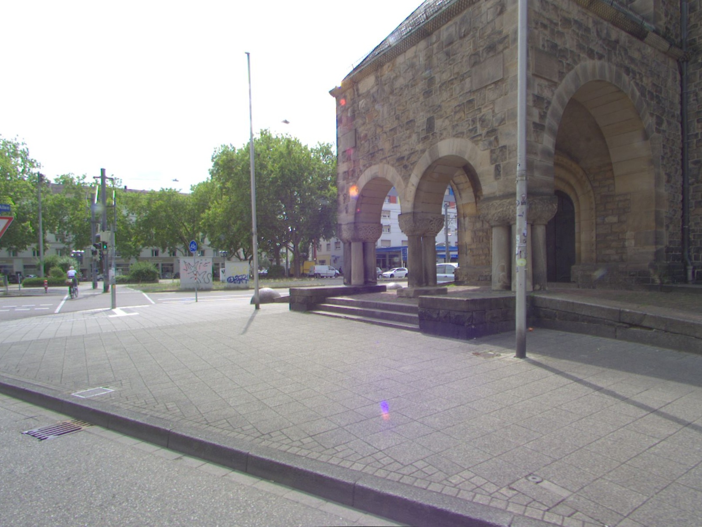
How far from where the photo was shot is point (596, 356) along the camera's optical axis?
5.77 meters

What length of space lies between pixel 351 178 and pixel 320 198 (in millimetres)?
45183

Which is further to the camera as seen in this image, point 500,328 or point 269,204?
point 269,204

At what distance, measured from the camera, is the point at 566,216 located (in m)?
14.0

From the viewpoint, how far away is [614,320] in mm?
6646

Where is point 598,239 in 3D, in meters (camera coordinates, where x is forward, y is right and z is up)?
(12.16, 7.10, 0.67)

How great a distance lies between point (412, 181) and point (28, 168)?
88.1m

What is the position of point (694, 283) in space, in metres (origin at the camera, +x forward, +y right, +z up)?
(11.44, 9.35, -0.52)

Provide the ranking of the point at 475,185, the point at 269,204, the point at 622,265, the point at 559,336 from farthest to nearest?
1. the point at 269,204
2. the point at 475,185
3. the point at 622,265
4. the point at 559,336

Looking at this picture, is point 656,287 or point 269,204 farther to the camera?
point 269,204

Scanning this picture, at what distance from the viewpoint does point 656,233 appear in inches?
430

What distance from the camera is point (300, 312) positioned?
40.2 feet

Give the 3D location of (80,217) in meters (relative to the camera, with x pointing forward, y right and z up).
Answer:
(73.79, -45.37, 7.34)

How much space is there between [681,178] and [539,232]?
6.46 m

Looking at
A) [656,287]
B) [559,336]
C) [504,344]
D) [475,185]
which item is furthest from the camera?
[475,185]

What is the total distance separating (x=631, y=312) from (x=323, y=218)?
53.2m

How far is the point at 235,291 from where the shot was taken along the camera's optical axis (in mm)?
28015

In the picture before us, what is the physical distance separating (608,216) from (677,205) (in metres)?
1.73

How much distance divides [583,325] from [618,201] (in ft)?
20.7

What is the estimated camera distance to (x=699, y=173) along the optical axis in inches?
453

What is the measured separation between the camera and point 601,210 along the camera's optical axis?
39.7 feet

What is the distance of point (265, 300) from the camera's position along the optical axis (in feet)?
55.6
